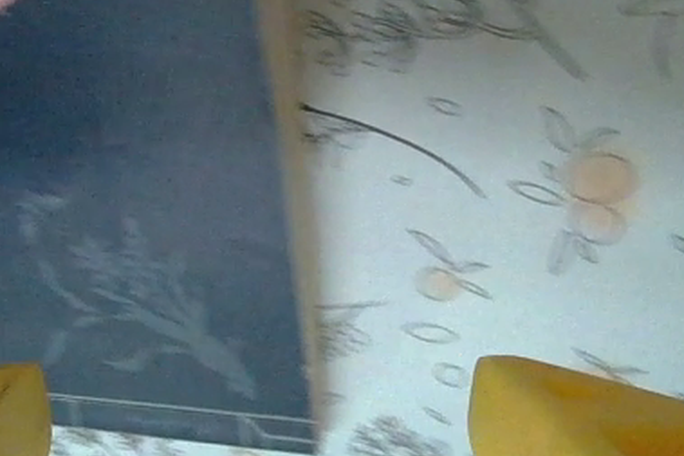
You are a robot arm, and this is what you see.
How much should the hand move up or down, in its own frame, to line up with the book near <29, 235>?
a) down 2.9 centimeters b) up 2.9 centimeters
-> a)
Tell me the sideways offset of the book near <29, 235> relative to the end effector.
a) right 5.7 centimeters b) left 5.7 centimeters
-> b)
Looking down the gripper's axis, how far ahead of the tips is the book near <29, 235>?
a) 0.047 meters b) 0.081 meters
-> b)
